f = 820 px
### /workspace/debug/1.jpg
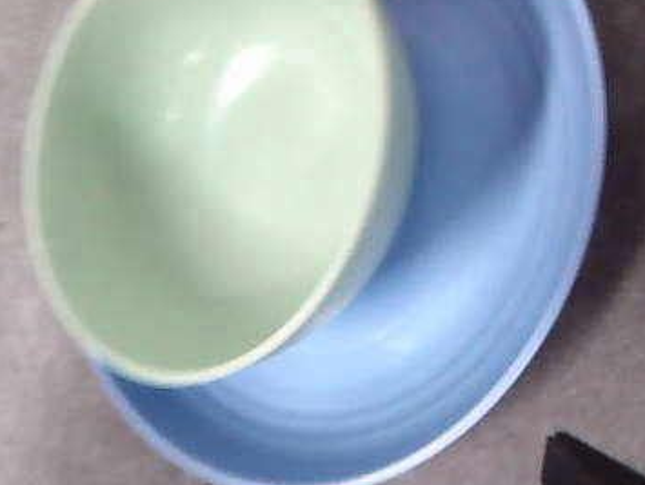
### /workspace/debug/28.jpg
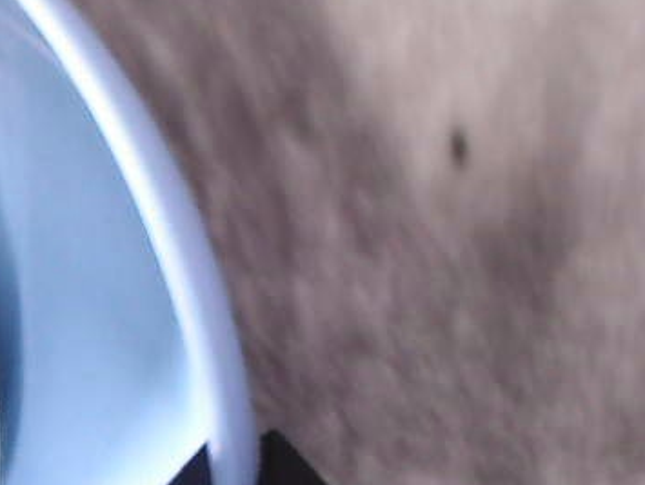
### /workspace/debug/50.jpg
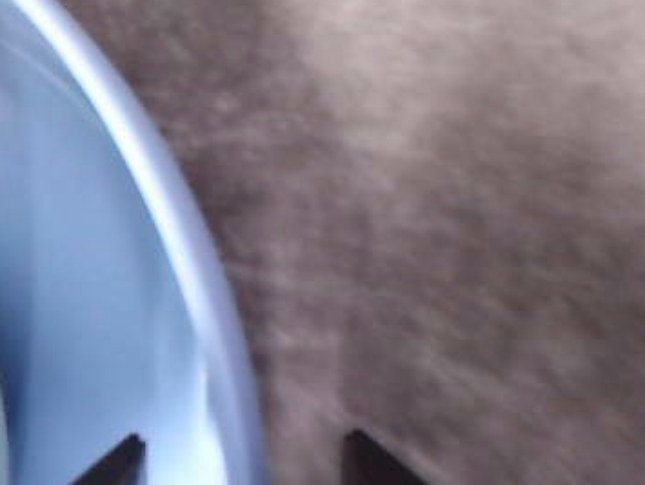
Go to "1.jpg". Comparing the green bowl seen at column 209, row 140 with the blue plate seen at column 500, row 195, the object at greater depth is the green bowl.
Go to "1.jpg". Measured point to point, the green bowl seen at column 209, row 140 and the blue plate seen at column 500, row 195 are 10.7 cm apart.
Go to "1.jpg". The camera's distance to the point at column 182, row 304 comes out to 26.5 cm.
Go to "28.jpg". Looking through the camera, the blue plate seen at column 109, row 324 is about 13.6 cm away.
